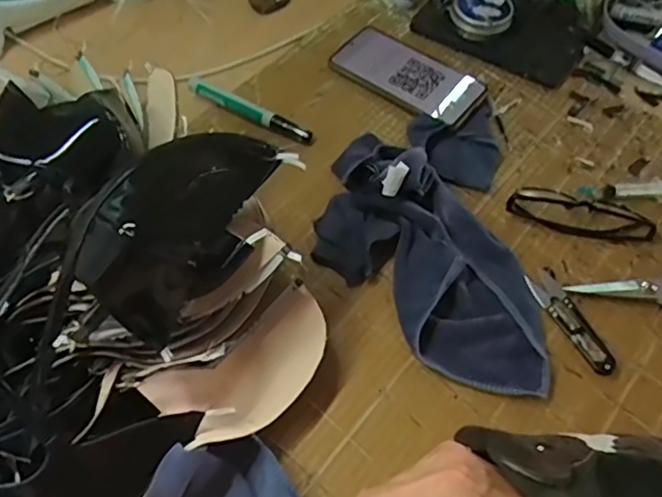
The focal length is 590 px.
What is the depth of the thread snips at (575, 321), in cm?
49.4
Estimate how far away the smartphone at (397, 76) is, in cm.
63.2
